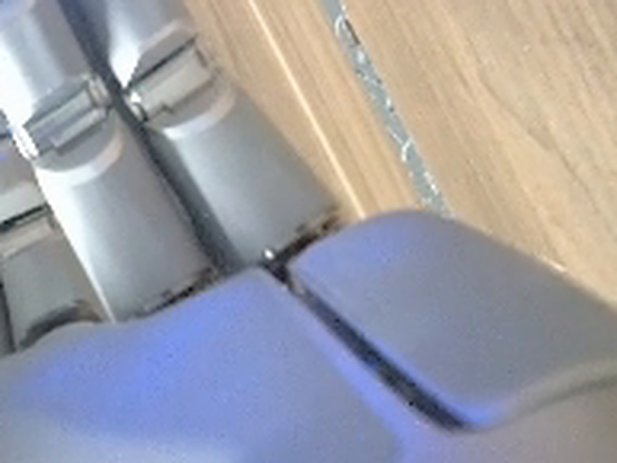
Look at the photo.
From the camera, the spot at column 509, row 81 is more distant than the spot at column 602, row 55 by 38 millimeters.
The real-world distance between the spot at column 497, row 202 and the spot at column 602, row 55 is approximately 94 millimeters.
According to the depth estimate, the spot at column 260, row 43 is 417 millimeters from the camera.
